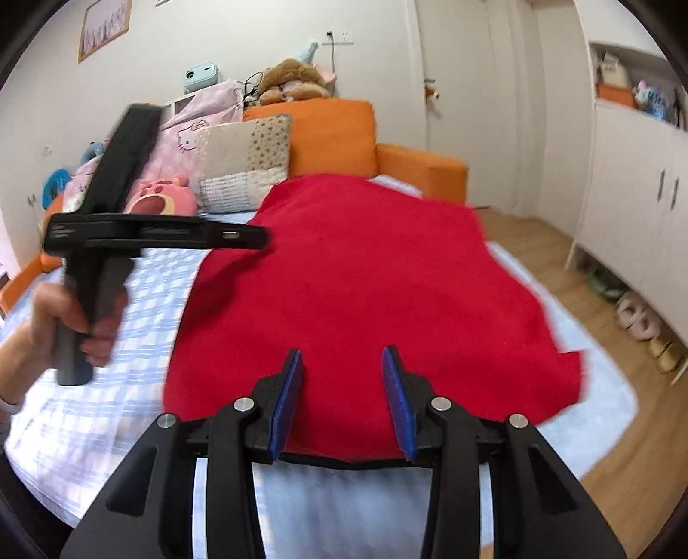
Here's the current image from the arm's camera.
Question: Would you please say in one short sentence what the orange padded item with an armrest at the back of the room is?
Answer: It is a sofa.

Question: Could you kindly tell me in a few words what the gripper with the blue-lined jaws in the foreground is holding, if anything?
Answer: Nothing, its jaws are open.

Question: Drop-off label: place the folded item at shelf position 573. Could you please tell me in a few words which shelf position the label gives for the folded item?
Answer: Shelf position 573

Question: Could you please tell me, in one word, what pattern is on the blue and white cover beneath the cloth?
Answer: Checked

Question: Please identify which of the red garment at [366, 301] and the pink plush at [161, 200] is nearest the camera.
Answer: The red garment

